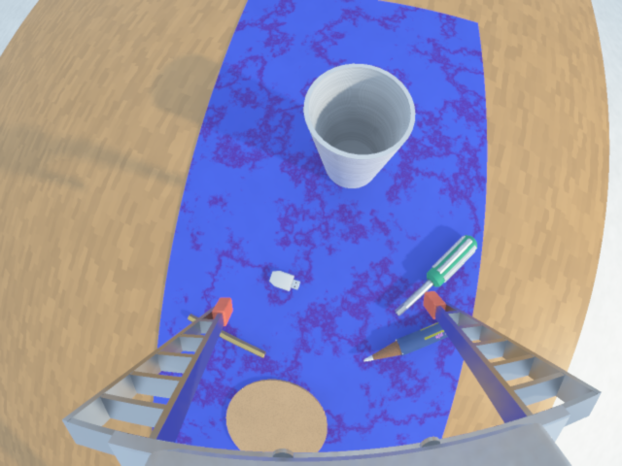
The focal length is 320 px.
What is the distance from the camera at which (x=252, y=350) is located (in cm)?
28.1

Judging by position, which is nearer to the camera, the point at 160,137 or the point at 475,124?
the point at 475,124

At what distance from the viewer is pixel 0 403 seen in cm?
29.9

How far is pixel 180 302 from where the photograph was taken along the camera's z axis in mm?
297

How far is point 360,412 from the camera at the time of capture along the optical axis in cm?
27.3

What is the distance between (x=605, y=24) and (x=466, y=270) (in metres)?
2.19

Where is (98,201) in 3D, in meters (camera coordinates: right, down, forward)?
(-0.253, -0.038, 0.322)

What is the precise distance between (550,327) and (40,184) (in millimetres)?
669

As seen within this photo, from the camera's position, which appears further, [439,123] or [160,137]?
[160,137]

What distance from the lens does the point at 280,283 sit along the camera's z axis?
286mm

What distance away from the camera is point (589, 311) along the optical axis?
2.857 ft

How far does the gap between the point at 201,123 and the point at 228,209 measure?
0.11 m

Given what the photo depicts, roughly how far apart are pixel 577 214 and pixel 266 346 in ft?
1.24

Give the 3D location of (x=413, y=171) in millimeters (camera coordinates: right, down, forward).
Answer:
(101, -60, 299)

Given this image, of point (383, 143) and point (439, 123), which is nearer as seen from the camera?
point (383, 143)

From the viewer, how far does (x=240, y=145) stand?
0.31 m

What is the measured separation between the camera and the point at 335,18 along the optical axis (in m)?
0.33
